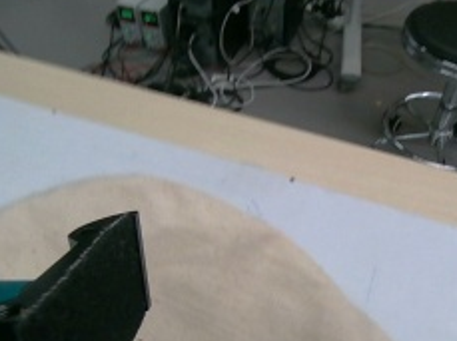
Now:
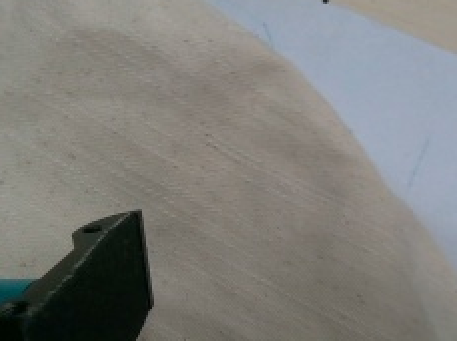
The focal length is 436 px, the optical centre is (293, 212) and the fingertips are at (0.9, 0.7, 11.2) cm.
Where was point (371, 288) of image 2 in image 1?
out of view
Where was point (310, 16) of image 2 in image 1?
[282, 191]
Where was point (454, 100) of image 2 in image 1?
[390, 238]
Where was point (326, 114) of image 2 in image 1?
[305, 260]
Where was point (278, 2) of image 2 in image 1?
[259, 184]
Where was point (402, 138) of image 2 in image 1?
[357, 268]
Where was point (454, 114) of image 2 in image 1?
[391, 247]
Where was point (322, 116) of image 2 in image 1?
[303, 261]
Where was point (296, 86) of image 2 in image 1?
[286, 245]
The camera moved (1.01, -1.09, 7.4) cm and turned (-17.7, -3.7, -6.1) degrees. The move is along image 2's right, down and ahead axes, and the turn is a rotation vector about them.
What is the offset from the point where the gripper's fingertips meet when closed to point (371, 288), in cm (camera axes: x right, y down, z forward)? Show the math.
In image 1: out of view, so can't triangulate
Depth ≈ 10.4 cm
Right of the camera = (x - centre x) × depth / focal length = (371 - 293) × 10.4 / 436 = 1.9 cm
Down from the camera = (y - centre y) × depth / focal length = (288 - 212) × 10.4 / 436 = 1.8 cm
Offset = (right, down, depth) - fingertips = (1.9, 1.8, 10.4) - (0.9, 0.7, 11.2) = (1.0, 1.1, -0.8) cm
Between the fingers? yes
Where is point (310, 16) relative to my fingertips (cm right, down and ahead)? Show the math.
In image 1: (282, 191)
Lens distortion: small
Corrected for the turn = (282, 191) rotated by (17.7, 3.7, 6.1) degrees = (321, 50)
Parallax in y = 50 - 16 = 34 px
Pixels from centre = 50 - 212 = -162 px
Depth = (focal length × move down - pixels from centre × move ahead) / parallax = (436 × (-1.09) - (-162) × 7.4) / 34 = (-475.24 - (-1198.8)) / 34 = 723.56 / 34 = 21.3 cm
Right of the camera = (x - centre x) × depth / focal length = (310 - 293) × 21.3 / 436 = 0.8 cm
Down from the camera = (y - centre y) × depth / focal length = (16 - 212) × 21.3 / 436 = -9.6 cm
Offset = (right, down, depth) - fingertips = (0.8, -9.6, 21.3) - (0.9, 0.7, 11.2) = (-0.1, -10.3, 10.1) cm
Between the fingers? no
